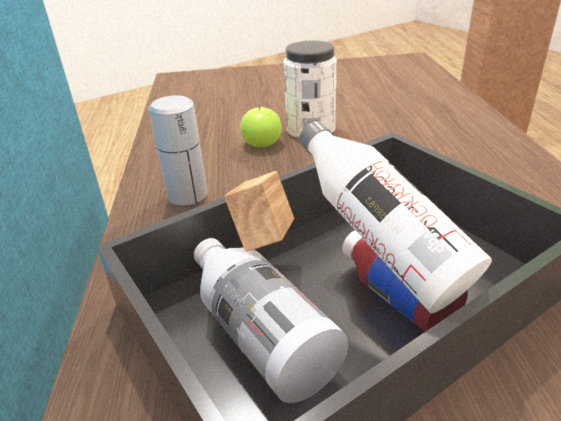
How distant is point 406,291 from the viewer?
16.61 inches

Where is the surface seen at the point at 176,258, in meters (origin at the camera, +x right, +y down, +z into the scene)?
(-0.106, 0.049, 0.493)

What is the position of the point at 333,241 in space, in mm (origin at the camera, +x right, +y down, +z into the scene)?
(60, 36, 550)

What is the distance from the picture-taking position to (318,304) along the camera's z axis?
1.542 ft

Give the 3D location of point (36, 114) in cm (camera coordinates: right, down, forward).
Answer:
(-46.0, -18.0, 91.4)

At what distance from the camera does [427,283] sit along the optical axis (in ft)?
1.18

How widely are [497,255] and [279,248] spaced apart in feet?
0.78

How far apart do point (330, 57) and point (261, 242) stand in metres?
0.39

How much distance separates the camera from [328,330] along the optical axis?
0.36 metres

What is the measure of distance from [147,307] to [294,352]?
0.12 m

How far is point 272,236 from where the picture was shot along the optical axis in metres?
0.43

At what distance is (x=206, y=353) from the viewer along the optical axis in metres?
0.43

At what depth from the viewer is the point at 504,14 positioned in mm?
1633

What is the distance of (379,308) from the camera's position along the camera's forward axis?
46.2 centimetres

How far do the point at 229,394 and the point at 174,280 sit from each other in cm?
15.2

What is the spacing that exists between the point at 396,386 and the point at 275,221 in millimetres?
168

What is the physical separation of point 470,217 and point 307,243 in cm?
18.7

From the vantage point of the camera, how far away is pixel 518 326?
424mm
